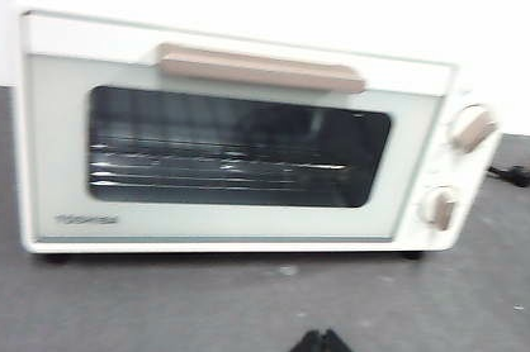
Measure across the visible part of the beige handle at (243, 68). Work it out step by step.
Actual span ~ 13.1 cm
Edge pixels: (160, 58), (364, 83)
Span in pixels = sqrt((364 - 160)**2 + (83 - 58)**2) = 206 px
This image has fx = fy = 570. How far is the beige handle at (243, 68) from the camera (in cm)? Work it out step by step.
Distance = focal length * actual span / span in pixels = 570 * 13.1 / 206 = 36.2 cm
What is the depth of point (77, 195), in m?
0.41
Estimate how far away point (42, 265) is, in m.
0.45
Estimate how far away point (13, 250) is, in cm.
45.9
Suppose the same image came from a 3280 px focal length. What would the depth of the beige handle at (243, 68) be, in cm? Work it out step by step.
Distance = focal length * actual span / span in pixels = 3280 * 13.1 / 206 = 208.6 cm
